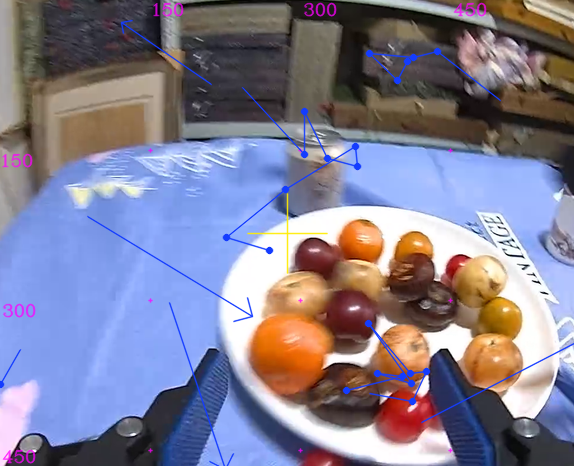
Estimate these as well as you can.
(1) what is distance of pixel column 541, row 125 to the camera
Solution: 114.3 centimetres, roughly.
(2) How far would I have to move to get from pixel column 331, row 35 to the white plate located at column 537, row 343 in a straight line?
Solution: Roughly 122.5 centimetres in a straight line.
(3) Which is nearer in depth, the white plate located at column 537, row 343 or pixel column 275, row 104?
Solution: Pretty sure it's the white plate located at column 537, row 343.
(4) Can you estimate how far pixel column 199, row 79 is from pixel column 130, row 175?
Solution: I'd say 89.5 centimetres.
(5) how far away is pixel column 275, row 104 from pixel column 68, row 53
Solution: ~92.5 centimetres
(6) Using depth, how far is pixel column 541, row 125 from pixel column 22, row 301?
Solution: I'd say 160.8 centimetres.
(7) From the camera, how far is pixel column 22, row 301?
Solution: Depth: 28.6 centimetres.
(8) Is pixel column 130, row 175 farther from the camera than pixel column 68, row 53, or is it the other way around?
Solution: pixel column 68, row 53
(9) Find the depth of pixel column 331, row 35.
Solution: About 115.4 centimetres.
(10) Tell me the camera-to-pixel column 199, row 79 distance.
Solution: It's about 123.6 centimetres away.
